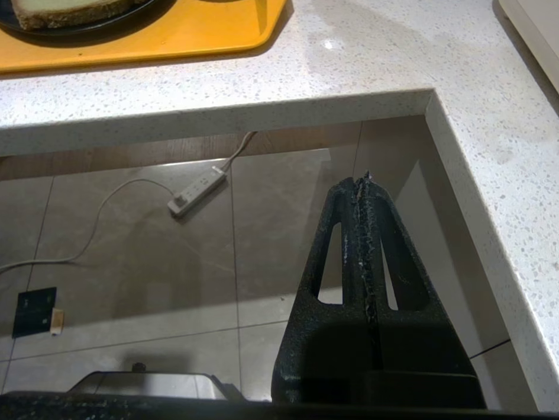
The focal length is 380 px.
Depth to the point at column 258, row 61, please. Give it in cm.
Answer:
38.4
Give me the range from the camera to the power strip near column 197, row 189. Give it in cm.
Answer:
127.2
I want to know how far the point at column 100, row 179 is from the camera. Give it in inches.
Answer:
53.0
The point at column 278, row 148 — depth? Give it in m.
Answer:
1.369
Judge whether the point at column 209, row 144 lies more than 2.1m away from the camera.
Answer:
no
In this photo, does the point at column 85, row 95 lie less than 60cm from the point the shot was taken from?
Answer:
yes
